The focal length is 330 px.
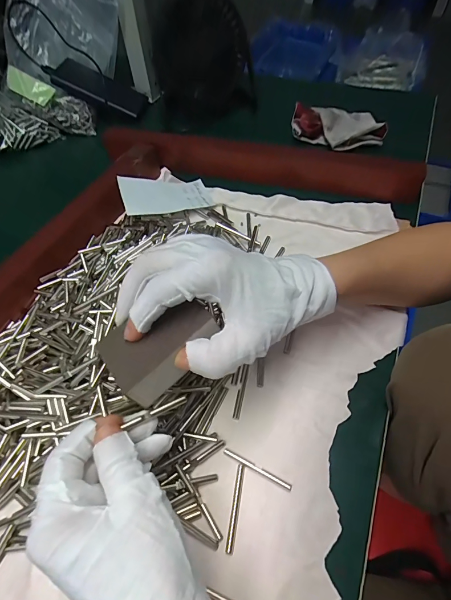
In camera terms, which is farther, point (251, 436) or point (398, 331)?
point (398, 331)

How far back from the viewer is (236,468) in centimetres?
23.5

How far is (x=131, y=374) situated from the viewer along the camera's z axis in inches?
7.73

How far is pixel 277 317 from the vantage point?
0.663 ft

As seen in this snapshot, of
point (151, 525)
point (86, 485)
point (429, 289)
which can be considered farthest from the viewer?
point (429, 289)

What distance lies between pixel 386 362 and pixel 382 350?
1.2cm

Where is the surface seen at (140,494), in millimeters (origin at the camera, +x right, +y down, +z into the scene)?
(-41, 94, 154)

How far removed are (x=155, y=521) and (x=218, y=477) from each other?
94mm

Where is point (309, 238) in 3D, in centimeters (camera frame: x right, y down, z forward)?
(9.3, -6.7, 36.7)

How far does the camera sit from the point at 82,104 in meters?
0.519

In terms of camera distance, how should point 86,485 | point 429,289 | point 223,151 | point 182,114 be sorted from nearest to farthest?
point 86,485 < point 429,289 < point 223,151 < point 182,114

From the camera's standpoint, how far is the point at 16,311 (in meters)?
0.328

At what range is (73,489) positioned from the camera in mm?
161

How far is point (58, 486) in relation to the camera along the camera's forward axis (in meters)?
0.158

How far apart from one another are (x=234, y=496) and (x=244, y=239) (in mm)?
248

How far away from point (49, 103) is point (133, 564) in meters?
0.580

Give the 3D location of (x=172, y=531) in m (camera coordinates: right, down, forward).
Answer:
(-0.025, 0.109, 0.149)

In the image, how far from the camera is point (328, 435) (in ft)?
0.802

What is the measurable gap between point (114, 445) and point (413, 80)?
4.583 ft

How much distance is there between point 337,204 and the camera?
39.2cm

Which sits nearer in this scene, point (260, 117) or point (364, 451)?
point (364, 451)

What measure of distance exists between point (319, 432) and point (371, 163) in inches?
11.67
